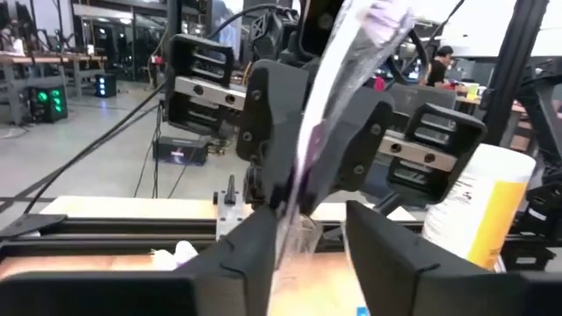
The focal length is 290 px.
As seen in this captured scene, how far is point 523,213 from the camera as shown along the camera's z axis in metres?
0.625

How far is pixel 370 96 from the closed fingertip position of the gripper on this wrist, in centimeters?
7.4

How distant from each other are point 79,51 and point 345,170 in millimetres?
5859

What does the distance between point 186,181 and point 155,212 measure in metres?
2.236

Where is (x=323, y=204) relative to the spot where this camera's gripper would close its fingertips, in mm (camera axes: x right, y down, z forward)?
(80, 79, 526)

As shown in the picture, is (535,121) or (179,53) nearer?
(179,53)

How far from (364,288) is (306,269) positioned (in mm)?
370

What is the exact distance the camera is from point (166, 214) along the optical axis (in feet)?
1.731

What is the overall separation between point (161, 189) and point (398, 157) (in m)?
2.545

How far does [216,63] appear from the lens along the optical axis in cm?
17.4

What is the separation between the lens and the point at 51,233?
426 millimetres

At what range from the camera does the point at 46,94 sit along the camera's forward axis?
3628mm

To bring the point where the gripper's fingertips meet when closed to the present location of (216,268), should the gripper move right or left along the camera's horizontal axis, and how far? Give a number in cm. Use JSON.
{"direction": "left", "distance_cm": 2.4}

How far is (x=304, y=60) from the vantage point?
7.95 inches

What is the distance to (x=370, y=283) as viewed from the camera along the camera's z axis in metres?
0.084

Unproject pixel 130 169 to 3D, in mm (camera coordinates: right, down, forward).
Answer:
(-1488, 87, 2751)

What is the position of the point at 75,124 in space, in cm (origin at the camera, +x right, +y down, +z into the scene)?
(-286.3, -50.7, 388.4)

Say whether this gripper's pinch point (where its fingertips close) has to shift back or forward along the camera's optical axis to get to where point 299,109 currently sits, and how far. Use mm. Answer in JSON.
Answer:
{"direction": "forward", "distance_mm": 32}

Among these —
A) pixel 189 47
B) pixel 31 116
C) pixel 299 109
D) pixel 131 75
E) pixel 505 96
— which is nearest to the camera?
pixel 299 109

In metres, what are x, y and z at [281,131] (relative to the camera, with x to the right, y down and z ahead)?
(-0.001, -0.013, 0.127)

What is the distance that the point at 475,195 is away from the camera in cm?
38.6

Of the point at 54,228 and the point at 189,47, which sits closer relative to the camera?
the point at 189,47

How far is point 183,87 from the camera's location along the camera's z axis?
0.562 ft

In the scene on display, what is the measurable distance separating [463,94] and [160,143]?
3.837 meters

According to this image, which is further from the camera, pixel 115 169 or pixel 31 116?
pixel 31 116

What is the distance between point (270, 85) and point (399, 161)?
97 millimetres

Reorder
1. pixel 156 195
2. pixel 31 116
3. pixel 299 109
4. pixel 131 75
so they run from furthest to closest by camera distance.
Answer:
pixel 131 75 > pixel 31 116 > pixel 156 195 > pixel 299 109
